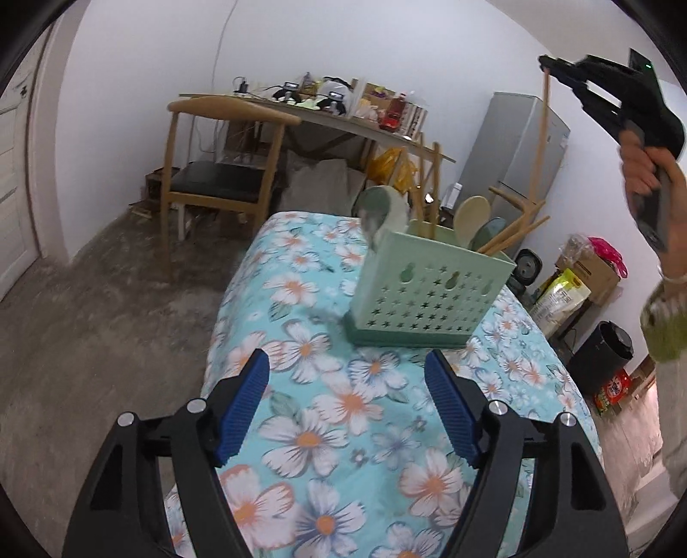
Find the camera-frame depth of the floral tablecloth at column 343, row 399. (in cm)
23

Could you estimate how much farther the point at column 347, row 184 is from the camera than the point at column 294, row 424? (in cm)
140

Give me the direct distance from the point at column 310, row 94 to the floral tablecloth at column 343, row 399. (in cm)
195

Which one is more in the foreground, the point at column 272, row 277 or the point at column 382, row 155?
point at column 272, row 277

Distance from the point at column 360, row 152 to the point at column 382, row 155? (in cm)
26

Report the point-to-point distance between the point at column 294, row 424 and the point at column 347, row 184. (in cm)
160

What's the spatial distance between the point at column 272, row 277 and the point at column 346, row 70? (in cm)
224

